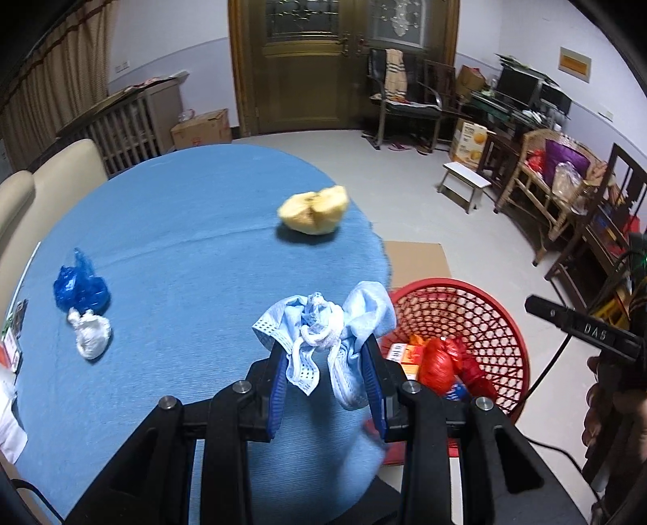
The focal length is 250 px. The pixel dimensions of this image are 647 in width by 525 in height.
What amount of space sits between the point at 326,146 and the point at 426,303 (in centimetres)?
200.1

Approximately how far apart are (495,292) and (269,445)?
1217 millimetres

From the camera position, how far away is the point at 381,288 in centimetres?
13.1

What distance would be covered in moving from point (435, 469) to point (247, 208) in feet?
1.204

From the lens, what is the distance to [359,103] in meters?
2.072

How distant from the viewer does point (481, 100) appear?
1.489 meters

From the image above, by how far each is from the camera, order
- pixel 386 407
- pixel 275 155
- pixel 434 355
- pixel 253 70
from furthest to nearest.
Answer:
pixel 253 70, pixel 275 155, pixel 434 355, pixel 386 407

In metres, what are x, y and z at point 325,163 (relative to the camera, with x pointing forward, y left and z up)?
(1.730, -0.023, 0.856)

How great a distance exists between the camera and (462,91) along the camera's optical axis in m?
1.688

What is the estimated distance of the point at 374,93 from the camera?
6.113 ft

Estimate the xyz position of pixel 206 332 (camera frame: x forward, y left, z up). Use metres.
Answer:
(0.222, 0.113, -0.054)

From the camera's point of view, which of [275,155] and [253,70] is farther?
[253,70]

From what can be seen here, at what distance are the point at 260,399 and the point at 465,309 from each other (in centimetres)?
35.5

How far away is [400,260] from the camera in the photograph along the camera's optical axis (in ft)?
1.670

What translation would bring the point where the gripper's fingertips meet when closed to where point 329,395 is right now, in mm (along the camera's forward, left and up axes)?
(56, -6, -62)

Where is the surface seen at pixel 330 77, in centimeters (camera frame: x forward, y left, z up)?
(182.7, -8.4, 194.0)

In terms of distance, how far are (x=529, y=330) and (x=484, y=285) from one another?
1.103ft

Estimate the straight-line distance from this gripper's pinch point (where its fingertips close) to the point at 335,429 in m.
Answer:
0.094

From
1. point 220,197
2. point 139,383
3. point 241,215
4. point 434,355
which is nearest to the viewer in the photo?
point 139,383

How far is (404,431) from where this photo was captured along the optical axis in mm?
64

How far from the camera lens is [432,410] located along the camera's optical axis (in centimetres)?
6.3

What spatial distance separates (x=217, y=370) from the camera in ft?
0.651

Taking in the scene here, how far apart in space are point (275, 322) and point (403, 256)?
456 millimetres

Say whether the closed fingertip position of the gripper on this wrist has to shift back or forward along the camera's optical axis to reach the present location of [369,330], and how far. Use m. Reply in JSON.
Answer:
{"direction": "back", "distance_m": 0.019}

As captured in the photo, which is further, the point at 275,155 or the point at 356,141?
the point at 356,141

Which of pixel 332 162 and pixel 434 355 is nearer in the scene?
pixel 434 355

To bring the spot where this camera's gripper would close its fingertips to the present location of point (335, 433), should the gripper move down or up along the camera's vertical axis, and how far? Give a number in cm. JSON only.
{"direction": "down", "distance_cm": 8.8}
